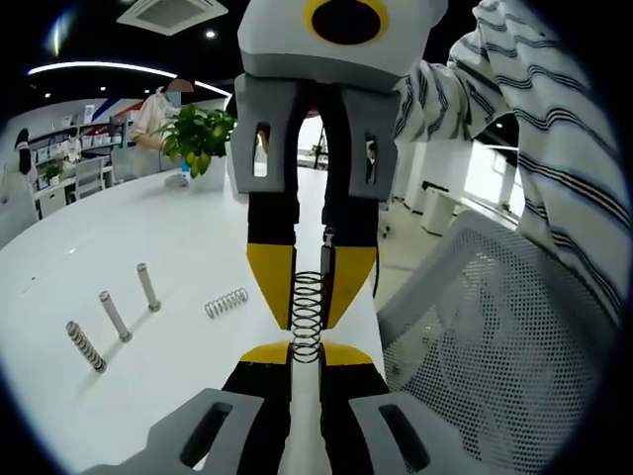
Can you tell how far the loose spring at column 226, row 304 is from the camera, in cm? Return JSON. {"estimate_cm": 21.5}
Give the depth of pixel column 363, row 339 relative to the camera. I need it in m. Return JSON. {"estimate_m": 0.204}
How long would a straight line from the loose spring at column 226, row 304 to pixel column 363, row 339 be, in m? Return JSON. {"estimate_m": 0.156}
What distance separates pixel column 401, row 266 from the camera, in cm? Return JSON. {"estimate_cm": 202.0}
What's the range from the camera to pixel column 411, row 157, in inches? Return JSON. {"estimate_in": 163.2}
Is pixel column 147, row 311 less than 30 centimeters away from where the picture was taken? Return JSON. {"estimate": true}
